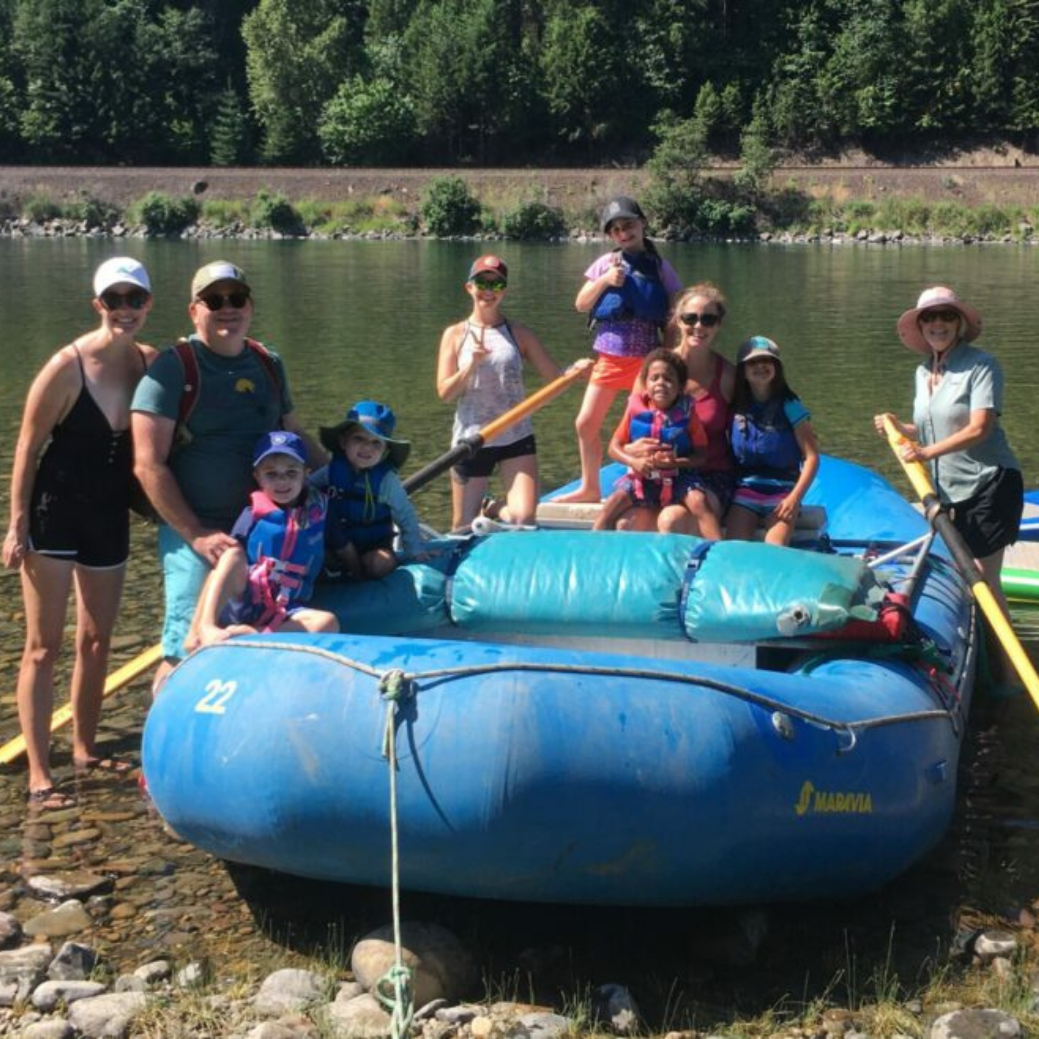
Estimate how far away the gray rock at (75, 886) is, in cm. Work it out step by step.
Opposite edges: (28, 890), (113, 881)
True span ≈ 28.5 cm
Span in pixels = √((113 - 28)² + (890 - 881)²) = 85 px
Focal length ≈ 1490 px
Distance = focal length × true span / span in pixels = 1490 × 28.5 / 85 = 499.6 cm
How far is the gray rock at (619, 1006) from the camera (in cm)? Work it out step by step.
Opposite edges: (617, 984), (617, 1034)
True span ≈ 14.2 cm
Span in pixels = 1034 - 984 = 50 px
Distance = focal length × true span / span in pixels = 1490 × 14.2 / 50 = 423.2 cm
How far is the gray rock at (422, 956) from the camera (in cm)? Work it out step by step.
Opposite edges: (350, 965), (475, 966)
True span ≈ 36.1 cm
Span in pixels = √((475 - 350)² + (966 - 965)²) = 125 px
Distance = focal length × true span / span in pixels = 1490 × 36.1 / 125 = 430.3 cm
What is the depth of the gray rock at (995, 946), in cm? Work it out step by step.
Opposite edges: (972, 949), (1018, 942)
True span ≈ 14.1 cm
Span in pixels = √((1018 - 972)² + (949 - 942)²) = 47 px
Distance = focal length × true span / span in pixels = 1490 × 14.1 / 47 = 447.0 cm
